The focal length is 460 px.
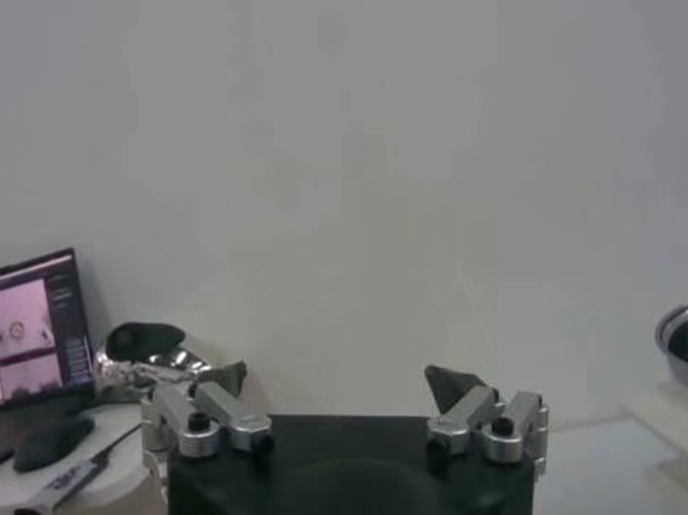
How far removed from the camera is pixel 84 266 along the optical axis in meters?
0.754

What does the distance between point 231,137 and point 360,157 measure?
202mm

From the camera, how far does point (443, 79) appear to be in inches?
26.13

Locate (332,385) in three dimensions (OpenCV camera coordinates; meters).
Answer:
(-0.018, 0.198, 0.711)

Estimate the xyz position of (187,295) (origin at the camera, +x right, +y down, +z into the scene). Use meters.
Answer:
(-0.254, 0.062, 0.733)

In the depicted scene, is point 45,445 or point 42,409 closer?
point 45,445

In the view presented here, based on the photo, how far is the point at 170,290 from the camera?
2.414 feet

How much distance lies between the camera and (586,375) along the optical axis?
663 millimetres

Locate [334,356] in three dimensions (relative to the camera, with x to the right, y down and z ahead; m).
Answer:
(-0.016, 0.151, 0.708)

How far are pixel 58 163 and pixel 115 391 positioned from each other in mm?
395

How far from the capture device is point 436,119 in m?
0.668

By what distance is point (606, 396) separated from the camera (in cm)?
66.1

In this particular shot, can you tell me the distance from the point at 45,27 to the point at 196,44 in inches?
10.84

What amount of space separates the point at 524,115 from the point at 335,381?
0.470 metres

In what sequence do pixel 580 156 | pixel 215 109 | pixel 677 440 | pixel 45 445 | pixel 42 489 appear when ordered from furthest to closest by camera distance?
1. pixel 215 109
2. pixel 580 156
3. pixel 45 445
4. pixel 42 489
5. pixel 677 440

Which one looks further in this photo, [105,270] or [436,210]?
[105,270]

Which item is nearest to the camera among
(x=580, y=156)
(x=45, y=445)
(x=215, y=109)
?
(x=45, y=445)

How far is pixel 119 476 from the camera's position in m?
0.412

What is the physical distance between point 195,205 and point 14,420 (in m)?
0.427

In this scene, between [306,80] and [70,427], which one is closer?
[70,427]

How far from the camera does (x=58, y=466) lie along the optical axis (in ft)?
1.539

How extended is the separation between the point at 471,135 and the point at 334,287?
11.59 inches

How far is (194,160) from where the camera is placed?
71.8 cm
